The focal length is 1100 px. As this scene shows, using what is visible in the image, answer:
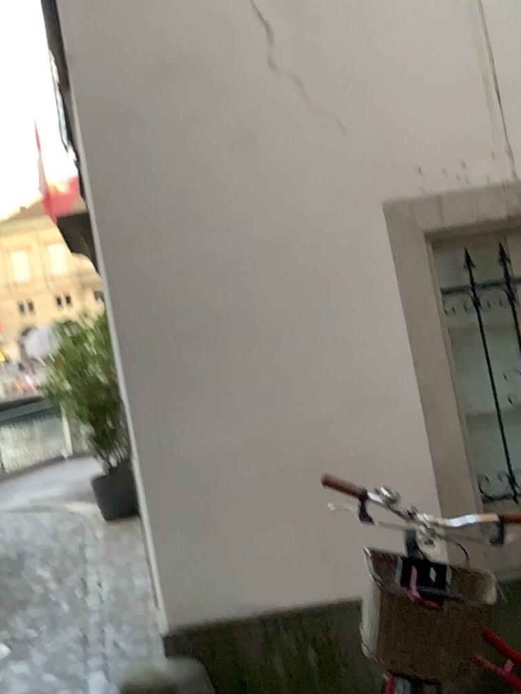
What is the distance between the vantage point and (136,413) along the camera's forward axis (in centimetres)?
460

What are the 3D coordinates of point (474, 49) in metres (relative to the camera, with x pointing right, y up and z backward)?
(0.91, 1.26, -4.64)

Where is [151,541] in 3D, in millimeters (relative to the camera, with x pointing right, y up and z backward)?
(-457, -811, -4655)

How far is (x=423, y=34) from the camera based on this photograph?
15.2ft

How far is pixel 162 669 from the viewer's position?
4.59 m

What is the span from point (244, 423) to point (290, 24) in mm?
1709

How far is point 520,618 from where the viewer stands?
181 inches

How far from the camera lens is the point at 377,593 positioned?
3.02 m

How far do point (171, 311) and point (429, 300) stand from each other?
1086 millimetres

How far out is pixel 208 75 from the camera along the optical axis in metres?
4.59

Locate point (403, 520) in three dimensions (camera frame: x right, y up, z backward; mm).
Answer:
(398, -486, -3183)

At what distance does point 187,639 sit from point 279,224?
176 cm

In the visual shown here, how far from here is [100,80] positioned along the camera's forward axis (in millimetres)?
4571

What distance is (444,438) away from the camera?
4707mm

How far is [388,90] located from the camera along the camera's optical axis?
4627 millimetres
